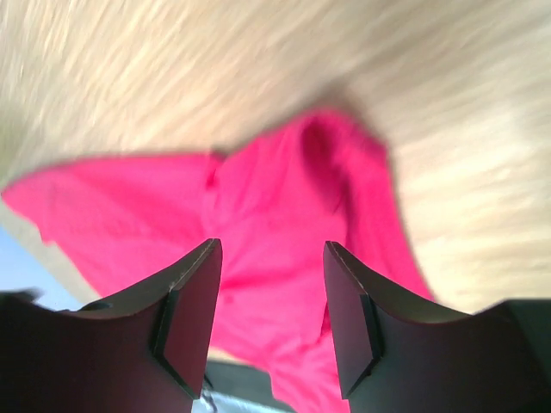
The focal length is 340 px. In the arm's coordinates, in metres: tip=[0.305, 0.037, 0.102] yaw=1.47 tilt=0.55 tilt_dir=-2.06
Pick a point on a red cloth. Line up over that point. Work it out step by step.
Red cloth: at (311, 184)
Going straight down, the gripper lands at: (341, 159)
Error right in the picture: about -0.016 m
Error up in the picture: about -0.022 m
Picture right, in the arm's axes = (cos(yaw), sin(yaw)) = (cos(1.47), sin(1.47)) = (0.101, 0.995)
Picture up, in the arm's axes = (-sin(yaw), cos(yaw)) = (-0.995, 0.101)
Move = error right * picture right + error up * picture up = -0.016 * (0.101, 0.995) + (-0.022) * (-0.995, 0.101) = (0.020, -0.018) m
Target = tip + move = (0.305, 0.037) + (0.020, -0.018) = (0.325, 0.019) m
Distance to move = sqrt(0.020^2 + (-0.018)^2) = 0.027 m
Already lined up (within 0.02 m)? 0.027 >= 0.02, so no
